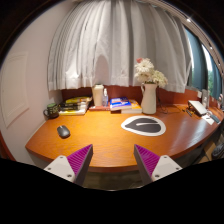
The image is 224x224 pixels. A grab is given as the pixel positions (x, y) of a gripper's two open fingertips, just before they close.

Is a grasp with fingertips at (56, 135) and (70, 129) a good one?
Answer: Yes

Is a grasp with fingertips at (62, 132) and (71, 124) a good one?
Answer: No

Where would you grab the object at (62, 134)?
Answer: [[57, 135], [69, 129]]

